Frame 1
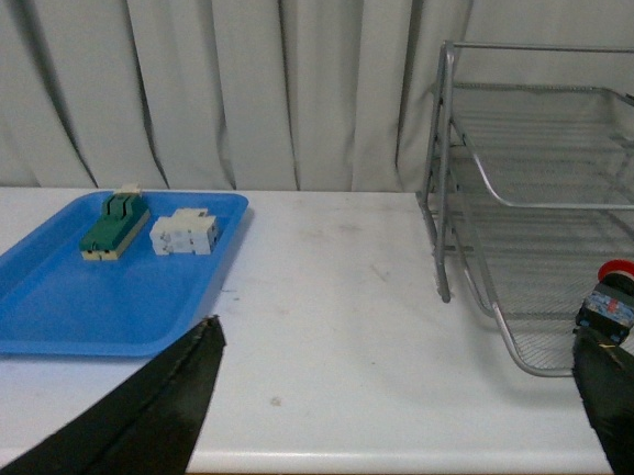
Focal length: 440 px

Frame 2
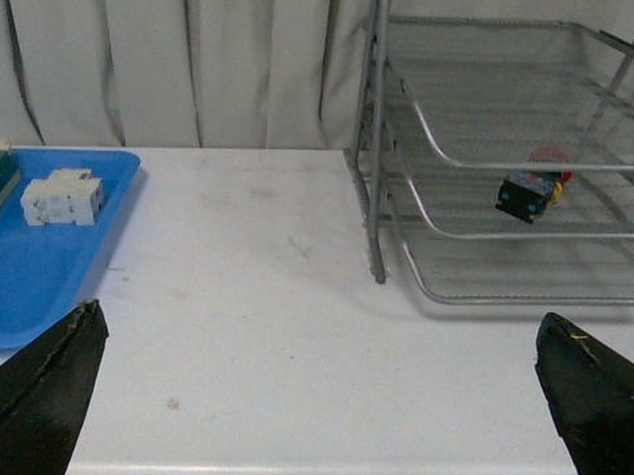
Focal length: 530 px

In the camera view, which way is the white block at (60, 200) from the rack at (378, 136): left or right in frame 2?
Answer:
left
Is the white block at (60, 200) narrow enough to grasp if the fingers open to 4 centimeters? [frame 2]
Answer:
no
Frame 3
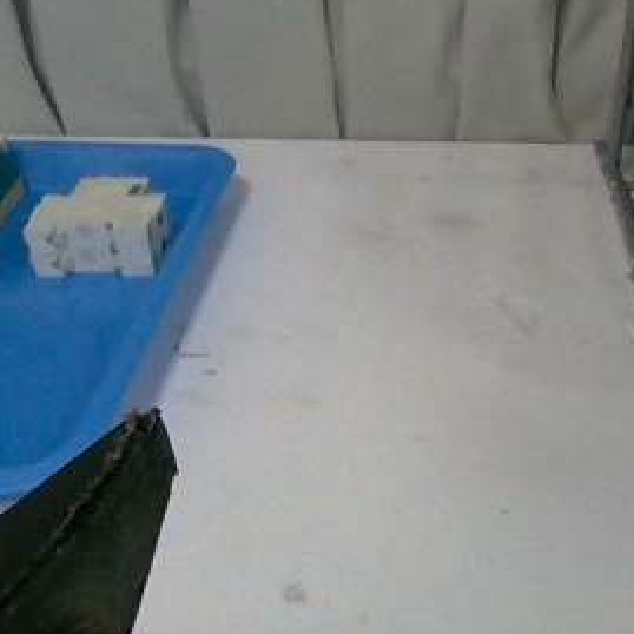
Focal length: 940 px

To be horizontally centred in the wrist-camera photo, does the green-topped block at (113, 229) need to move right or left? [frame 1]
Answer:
right
